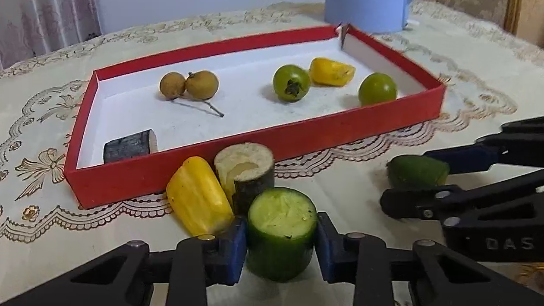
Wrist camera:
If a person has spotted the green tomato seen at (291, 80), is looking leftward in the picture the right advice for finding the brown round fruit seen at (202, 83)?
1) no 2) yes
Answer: 2)
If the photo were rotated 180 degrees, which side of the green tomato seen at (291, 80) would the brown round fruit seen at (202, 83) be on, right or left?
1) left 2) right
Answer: 2)
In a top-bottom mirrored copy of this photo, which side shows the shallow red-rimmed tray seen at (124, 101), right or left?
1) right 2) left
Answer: 2)
